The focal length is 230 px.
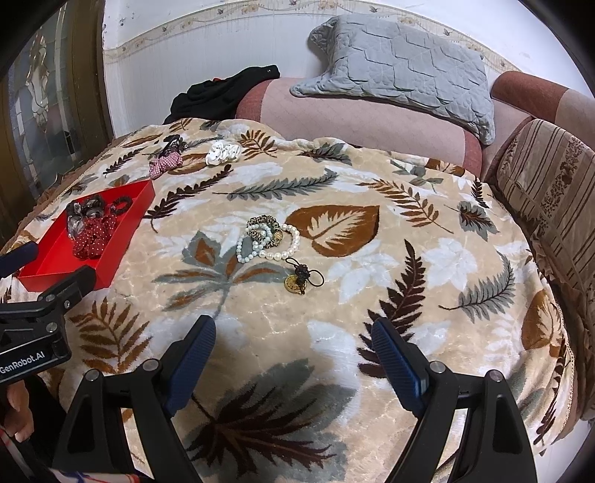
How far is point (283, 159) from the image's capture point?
0.478 meters

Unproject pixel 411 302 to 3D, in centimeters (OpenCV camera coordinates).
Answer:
(13.7, 5.4, 23.6)

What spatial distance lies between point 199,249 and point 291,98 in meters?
0.520

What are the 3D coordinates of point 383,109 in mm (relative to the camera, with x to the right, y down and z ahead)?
(254, -414, 508)

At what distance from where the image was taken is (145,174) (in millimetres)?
450

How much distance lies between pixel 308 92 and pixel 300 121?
0.312 feet

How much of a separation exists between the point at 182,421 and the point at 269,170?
1.460 ft

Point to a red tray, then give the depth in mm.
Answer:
(123, 230), 259 mm

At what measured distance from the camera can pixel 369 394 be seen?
0.537 feet

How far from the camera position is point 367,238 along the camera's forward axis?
320 millimetres

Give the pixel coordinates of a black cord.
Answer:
(301,279)

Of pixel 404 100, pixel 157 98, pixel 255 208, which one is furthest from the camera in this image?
pixel 157 98

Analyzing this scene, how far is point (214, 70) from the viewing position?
2.238ft

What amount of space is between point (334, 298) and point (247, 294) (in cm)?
9.3

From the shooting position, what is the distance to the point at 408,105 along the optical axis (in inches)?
19.53

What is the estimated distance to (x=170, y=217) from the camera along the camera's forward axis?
32.9cm

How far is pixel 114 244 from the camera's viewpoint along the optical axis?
0.237 metres

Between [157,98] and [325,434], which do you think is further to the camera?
[157,98]
